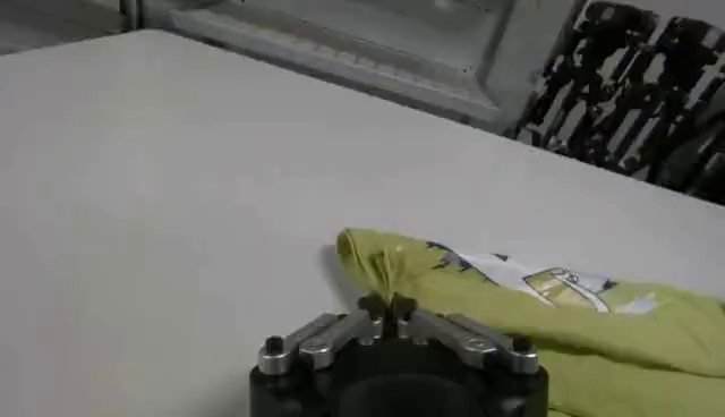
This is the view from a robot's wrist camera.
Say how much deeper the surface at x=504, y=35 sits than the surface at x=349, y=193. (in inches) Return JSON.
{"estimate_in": 33.7}
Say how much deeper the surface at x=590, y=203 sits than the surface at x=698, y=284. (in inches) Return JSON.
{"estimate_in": 4.2}
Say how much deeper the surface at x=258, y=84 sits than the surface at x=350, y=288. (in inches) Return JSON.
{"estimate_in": 10.3}
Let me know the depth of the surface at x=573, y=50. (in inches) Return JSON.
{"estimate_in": 45.6}
